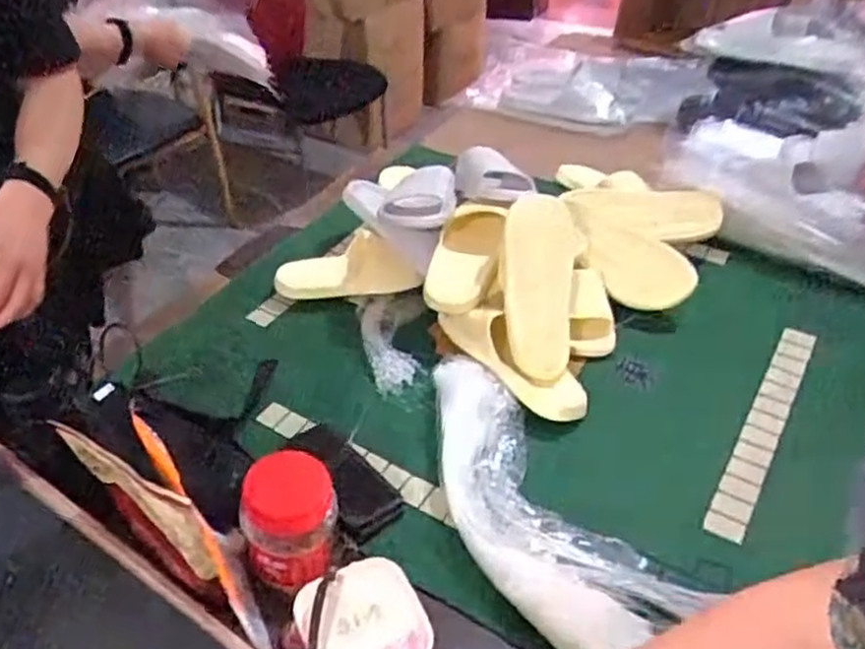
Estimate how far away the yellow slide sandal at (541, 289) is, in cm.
107.2
